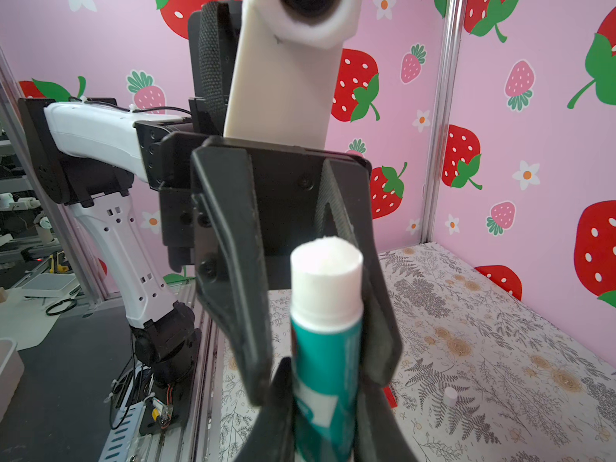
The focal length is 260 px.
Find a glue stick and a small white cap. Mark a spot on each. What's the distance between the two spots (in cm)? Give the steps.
Glue stick: at (323, 332), depth ≈ 6.3 cm
Small white cap: at (321, 287), depth ≈ 6.1 cm
Offset in the image plane ≈ 1.1 cm
Depth offset = 6.3 - 6.1 = 0.2 cm
Distance = √(offset in the image plane² + depth offset²) = √(1.1² + 0.2²) = 1.1 cm
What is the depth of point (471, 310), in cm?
62.9
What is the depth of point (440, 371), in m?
0.493
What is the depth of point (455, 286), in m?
0.712
